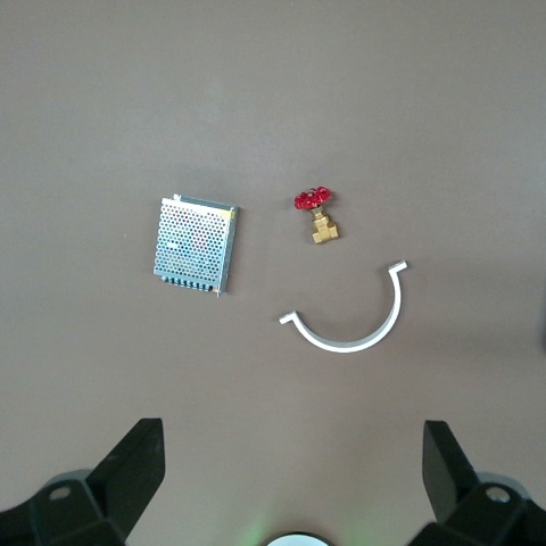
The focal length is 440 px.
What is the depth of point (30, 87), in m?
0.64
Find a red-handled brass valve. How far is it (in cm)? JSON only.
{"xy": [311, 199], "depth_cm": 58.8}
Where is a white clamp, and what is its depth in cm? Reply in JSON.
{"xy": [331, 346], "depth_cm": 64.5}
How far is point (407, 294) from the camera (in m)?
0.64
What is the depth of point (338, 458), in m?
0.69
